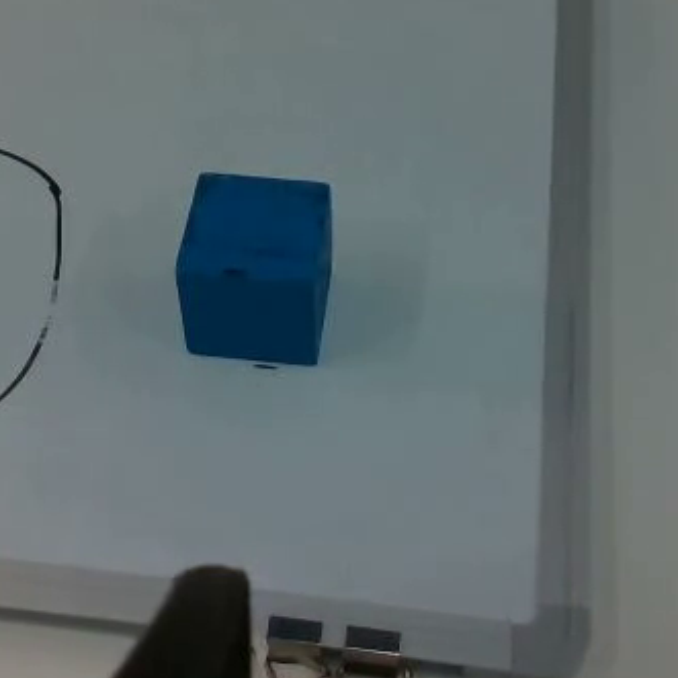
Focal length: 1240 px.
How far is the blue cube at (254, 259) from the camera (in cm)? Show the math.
Actual size ≈ 6.7 cm
Edges: (245, 358), (262, 179)
Apparent size = √((262 − 245)² + (358 − 179)²) = 180 px
Distance from the camera = focal length × actual size ÷ apparent size = 1240 × 6.7 ÷ 180 = 46.2 cm
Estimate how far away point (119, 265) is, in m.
0.50
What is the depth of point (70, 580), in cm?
41.4
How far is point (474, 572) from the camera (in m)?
0.41
